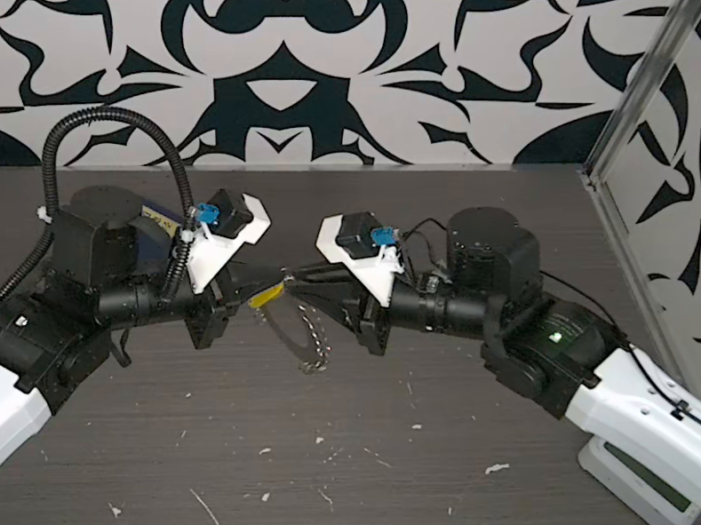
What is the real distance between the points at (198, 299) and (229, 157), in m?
0.690
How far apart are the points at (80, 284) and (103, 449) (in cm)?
45.9
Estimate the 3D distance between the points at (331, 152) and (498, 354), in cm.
76.7
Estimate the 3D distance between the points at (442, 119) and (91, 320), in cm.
85.9
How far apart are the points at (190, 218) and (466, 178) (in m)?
0.860
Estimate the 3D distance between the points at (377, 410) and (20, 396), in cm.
59.0
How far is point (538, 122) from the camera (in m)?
1.198
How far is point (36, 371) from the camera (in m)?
0.483
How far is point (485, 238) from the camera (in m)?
0.528
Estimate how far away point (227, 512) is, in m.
0.853
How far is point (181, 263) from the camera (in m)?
0.544
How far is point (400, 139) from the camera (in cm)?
123.8
